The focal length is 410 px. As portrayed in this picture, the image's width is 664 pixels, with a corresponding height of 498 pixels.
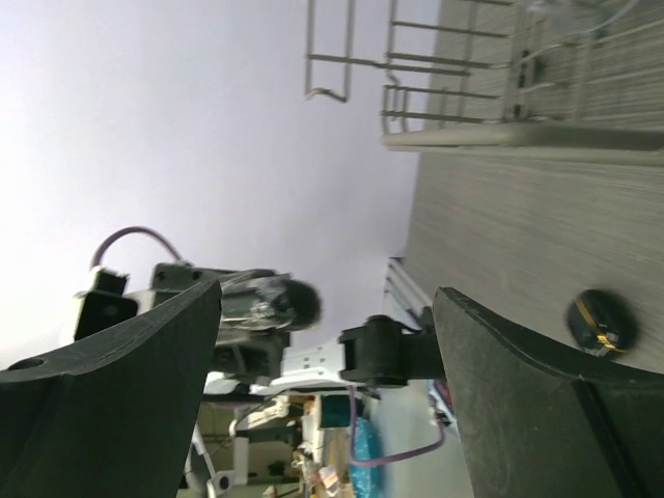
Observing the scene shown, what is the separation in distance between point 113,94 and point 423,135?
683 millimetres

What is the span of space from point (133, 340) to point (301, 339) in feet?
2.609

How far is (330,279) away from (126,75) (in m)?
0.516

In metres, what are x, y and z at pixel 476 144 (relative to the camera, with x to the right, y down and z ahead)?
(0.045, -0.033, 0.128)

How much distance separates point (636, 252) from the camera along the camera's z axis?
0.958 feet

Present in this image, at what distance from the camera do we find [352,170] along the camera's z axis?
2.549ft

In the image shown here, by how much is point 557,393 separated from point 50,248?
2.821 ft

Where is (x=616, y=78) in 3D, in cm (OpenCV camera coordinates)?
(21.7, -13.0, 30.7)

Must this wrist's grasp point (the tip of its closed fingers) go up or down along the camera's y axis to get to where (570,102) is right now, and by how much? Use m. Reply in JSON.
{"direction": "up", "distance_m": 0.150}

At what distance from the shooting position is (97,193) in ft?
2.343

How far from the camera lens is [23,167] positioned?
2.241ft

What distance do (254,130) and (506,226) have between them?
0.472 metres

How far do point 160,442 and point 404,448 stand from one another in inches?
28.90

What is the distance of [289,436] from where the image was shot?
1.465m

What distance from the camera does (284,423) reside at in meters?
1.445

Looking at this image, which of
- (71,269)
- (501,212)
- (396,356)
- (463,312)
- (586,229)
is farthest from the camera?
(71,269)

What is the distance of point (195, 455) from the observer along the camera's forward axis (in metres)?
0.701

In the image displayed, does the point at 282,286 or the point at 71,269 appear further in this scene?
the point at 71,269

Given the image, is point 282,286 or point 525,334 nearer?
point 525,334

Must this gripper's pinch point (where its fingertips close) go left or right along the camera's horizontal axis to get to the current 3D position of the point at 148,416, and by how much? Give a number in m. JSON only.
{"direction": "left", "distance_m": 0.040}

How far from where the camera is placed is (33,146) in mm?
676

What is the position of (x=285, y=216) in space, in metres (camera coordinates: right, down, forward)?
(-0.092, -0.062, 0.783)

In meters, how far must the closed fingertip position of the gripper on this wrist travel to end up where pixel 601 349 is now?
0.252

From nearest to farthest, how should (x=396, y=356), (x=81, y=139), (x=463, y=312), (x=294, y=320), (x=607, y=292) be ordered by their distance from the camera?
1. (x=463, y=312)
2. (x=294, y=320)
3. (x=607, y=292)
4. (x=396, y=356)
5. (x=81, y=139)

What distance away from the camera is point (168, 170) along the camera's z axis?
723mm

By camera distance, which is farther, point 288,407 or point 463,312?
point 288,407

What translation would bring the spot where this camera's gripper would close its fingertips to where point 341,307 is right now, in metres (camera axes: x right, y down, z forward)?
(0.020, 0.107, 0.712)
